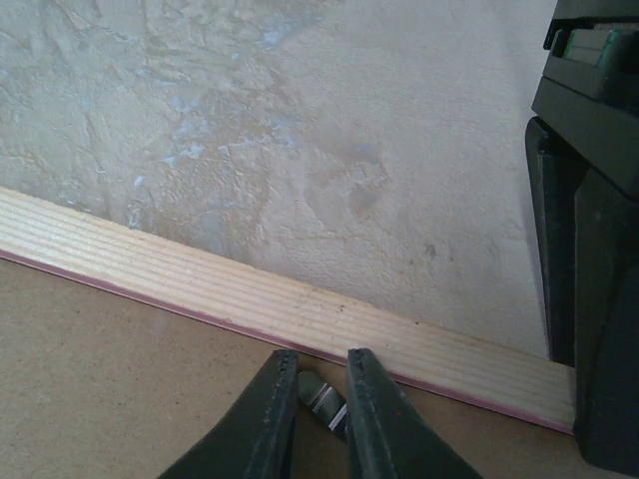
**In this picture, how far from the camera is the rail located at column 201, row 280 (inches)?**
4.3 in.

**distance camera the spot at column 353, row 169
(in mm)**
140 mm.

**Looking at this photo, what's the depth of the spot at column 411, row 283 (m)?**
0.126 m.

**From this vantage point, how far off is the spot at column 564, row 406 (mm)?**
111 mm.

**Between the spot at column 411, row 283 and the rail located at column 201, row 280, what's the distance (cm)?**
6.5 cm.

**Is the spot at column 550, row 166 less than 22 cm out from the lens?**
Yes.

